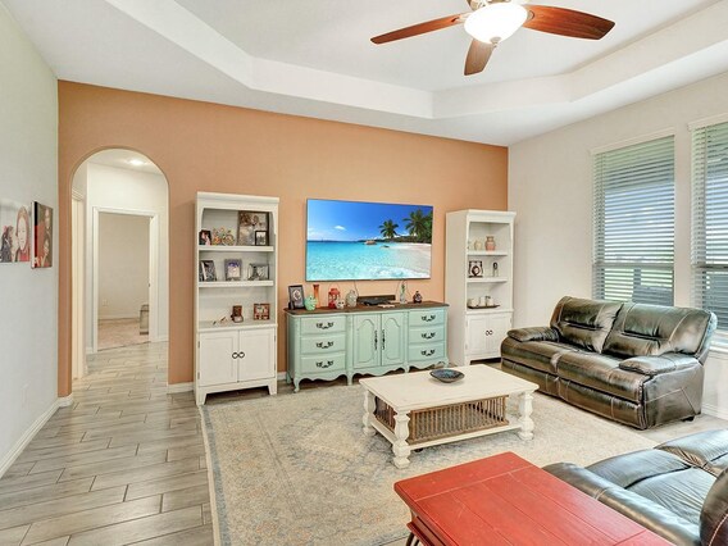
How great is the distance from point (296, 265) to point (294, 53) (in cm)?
216

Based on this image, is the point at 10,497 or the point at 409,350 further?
the point at 409,350

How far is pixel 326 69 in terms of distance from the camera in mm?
4291

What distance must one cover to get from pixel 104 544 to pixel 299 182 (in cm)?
363

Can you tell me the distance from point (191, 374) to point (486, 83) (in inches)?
172

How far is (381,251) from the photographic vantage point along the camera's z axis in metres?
5.21

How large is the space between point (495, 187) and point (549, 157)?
2.81ft

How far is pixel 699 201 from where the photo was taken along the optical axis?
3753mm

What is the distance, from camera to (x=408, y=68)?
13.8 feet

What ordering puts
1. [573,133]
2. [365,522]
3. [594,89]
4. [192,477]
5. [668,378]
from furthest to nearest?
[573,133]
[594,89]
[668,378]
[192,477]
[365,522]

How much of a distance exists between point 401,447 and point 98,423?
2554mm

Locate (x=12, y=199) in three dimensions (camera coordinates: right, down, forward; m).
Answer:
(-2.35, -0.49, 2.92)

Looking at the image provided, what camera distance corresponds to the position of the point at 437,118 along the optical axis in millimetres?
4800

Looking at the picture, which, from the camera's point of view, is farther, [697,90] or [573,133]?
[573,133]

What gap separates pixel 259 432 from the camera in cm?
331

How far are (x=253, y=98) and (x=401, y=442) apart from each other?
3.49 metres

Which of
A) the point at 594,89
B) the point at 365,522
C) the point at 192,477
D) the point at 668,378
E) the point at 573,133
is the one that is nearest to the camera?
the point at 365,522

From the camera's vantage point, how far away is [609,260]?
4.63m

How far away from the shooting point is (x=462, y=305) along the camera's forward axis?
5.22m

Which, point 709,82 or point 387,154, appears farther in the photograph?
point 387,154

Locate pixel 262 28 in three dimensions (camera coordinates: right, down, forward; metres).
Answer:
(-0.83, -2.01, 3.50)

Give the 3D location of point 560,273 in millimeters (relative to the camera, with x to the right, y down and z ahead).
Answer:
(2468, 9, 5201)

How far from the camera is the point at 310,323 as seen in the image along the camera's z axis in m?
4.37
